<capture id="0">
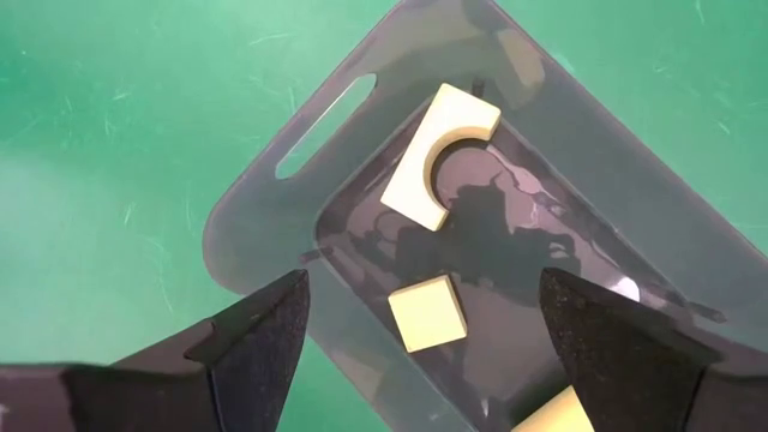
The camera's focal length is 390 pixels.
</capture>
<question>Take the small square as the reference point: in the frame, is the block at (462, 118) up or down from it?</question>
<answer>up</answer>
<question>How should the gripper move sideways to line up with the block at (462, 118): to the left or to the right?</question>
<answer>right</answer>
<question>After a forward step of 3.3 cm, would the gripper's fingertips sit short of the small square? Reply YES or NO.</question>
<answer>YES</answer>
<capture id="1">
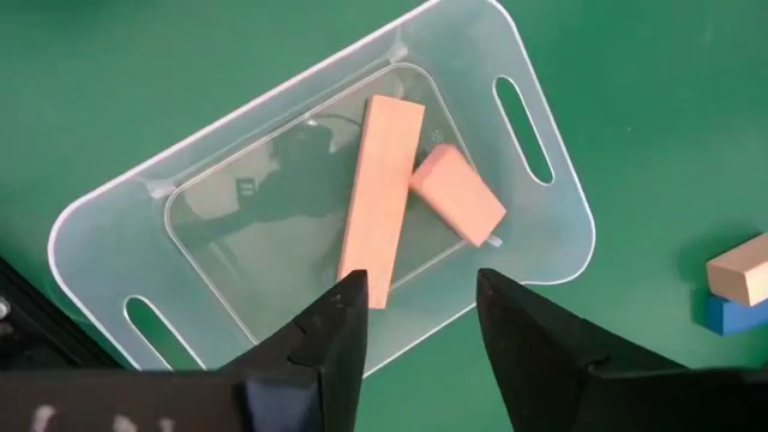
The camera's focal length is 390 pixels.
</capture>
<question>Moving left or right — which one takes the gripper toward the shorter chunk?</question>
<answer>right</answer>
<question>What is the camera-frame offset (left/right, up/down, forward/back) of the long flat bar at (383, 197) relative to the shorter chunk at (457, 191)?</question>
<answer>left: 4.3 cm / down: 0.4 cm / back: 0.9 cm</answer>
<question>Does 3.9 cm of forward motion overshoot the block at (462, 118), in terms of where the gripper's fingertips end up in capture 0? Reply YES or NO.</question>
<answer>NO</answer>
